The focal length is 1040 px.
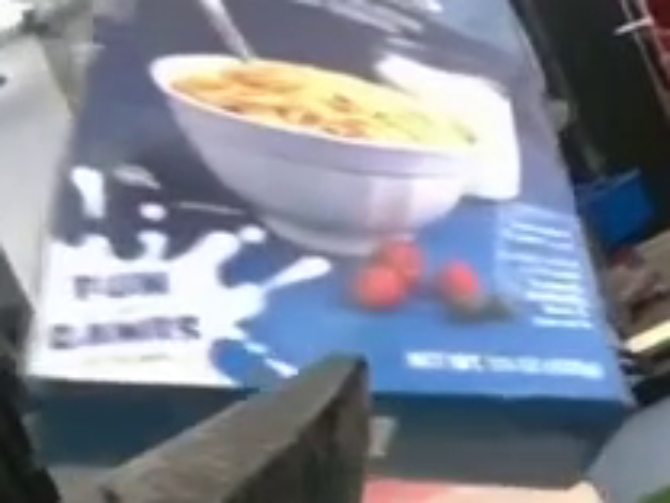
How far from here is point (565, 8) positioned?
12.722 feet

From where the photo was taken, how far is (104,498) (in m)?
0.078

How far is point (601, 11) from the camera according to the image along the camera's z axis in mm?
3818

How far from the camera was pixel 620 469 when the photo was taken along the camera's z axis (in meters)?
0.647

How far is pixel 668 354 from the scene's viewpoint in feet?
2.464

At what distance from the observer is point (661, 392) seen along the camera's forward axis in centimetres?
72.3

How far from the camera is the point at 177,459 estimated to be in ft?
0.273
